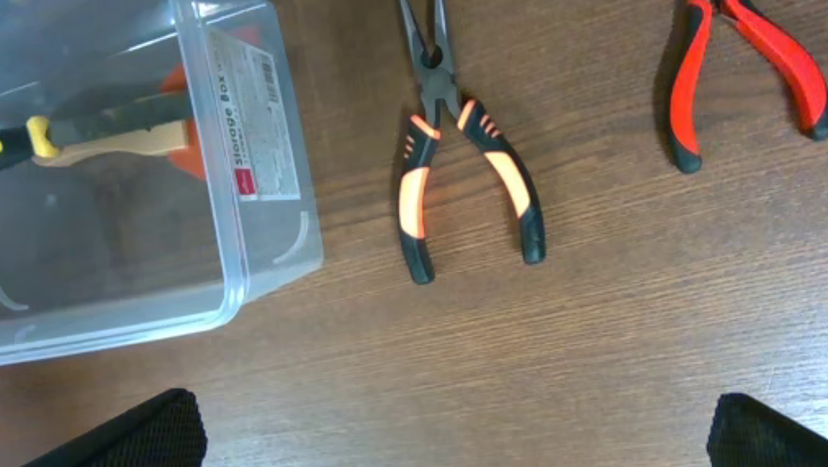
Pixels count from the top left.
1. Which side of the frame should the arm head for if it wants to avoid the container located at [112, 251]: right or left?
right
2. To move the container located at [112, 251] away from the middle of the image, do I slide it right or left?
left
